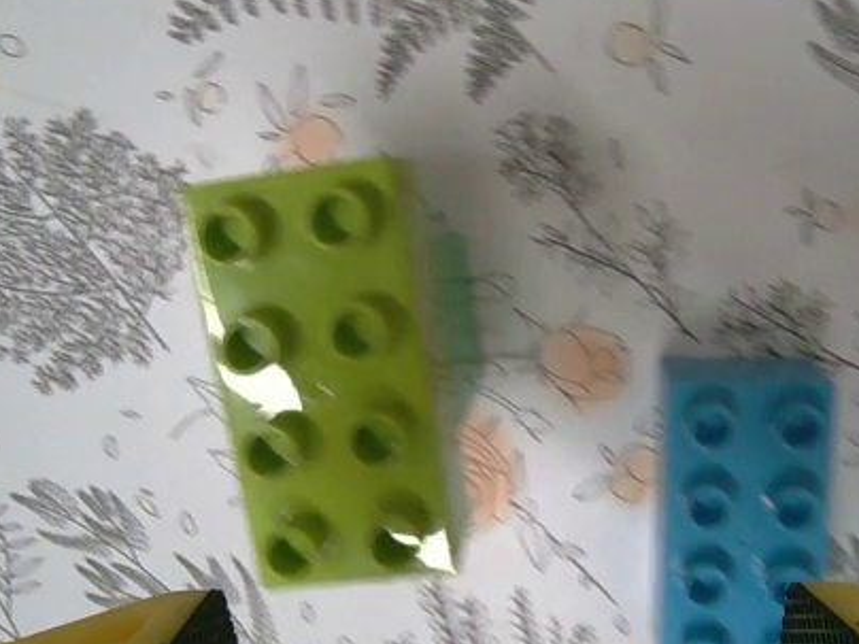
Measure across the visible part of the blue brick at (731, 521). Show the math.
Real span ≈ 3.2 cm
Endpoints: (657, 519), (827, 524)
Span in the image = √((827 - 657)² + (524 - 519)²) = 170 px
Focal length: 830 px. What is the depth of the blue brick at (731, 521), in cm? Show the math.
Distance = focal length × real span / span in the image = 830 × 3.2 / 170 = 15.6 cm
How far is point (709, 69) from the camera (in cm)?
16.4
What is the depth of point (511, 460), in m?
0.182
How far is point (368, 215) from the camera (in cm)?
11.4
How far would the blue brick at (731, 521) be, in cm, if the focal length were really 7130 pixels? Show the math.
Distance = focal length × real span / span in the image = 7130 × 3.2 / 170 = 134.2 cm
